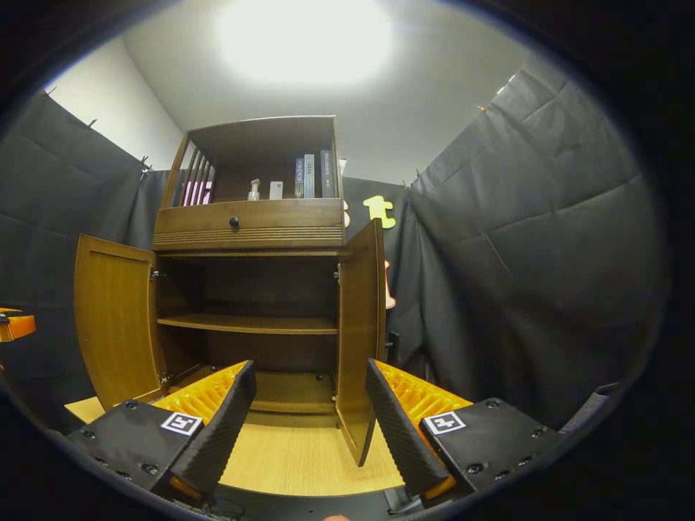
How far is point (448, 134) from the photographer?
1.740 metres

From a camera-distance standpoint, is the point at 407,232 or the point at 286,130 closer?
the point at 286,130

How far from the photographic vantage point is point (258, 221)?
578 millimetres

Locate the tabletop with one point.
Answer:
(295, 456)

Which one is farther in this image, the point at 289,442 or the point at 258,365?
the point at 258,365

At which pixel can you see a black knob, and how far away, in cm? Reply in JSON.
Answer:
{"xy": [234, 222], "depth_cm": 54.7}

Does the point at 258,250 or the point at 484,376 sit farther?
the point at 484,376

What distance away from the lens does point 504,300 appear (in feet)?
2.362

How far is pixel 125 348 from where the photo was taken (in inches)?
13.42

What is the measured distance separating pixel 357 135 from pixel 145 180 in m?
1.757

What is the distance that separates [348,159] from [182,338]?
1755 millimetres

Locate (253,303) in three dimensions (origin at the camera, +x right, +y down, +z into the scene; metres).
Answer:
(-0.365, 0.192, 0.841)

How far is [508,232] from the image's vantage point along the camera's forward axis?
708 mm

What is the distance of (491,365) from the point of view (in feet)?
2.400

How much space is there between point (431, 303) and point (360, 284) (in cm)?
95.0

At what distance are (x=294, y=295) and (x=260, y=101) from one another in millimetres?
1831

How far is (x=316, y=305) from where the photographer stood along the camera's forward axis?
0.892 meters

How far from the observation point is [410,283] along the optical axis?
140.4cm

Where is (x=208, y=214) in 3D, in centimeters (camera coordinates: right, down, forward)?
(-38.3, -15.1, 55.9)
